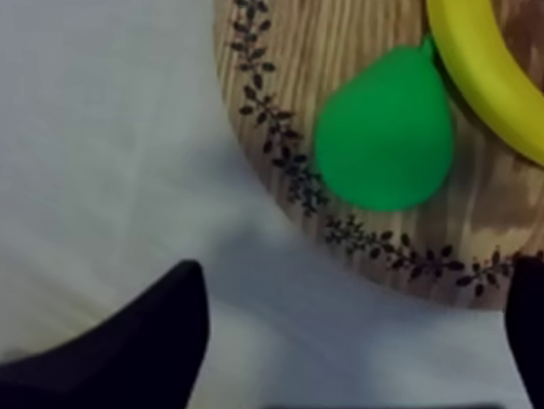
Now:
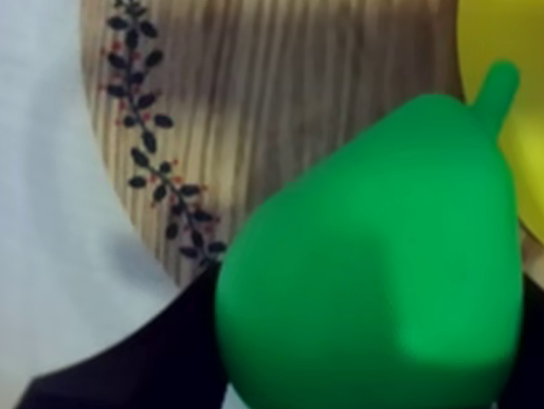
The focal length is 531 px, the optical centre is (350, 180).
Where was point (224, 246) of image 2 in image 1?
[305, 156]
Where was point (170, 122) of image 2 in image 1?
[273, 67]
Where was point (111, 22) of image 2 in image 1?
[236, 1]
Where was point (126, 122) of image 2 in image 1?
[242, 68]
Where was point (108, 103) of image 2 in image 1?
[230, 54]
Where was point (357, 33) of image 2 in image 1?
[397, 10]
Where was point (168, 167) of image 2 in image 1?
[269, 99]
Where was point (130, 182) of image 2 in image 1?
[241, 110]
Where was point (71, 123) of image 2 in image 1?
[196, 76]
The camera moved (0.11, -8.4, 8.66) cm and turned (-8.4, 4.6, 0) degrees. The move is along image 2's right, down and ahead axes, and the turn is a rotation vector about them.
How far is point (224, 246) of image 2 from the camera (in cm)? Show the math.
In image 1: (305, 156)
Lens distortion: small
With the camera's turn undone = (305, 156) rotated by (8.4, -4.6, 0) degrees = (260, 76)
Disparity in y = 76 − 246 = -170 px
Pixels from centre = 76 − 180 = -104 px
Depth = (focal length × move down − pixels from centre × move ahead) / disparity = (531 × (-8.4) − (-104) × 8.66) / (-170) = (-4460.4 − (-900.64)) / (-170) = -3559.76 / (-170) = 20.9 cm
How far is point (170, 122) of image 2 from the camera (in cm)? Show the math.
In image 1: (273, 67)
Lens distortion: too large to triangulate
Depth by eye ≈ 19.1 cm
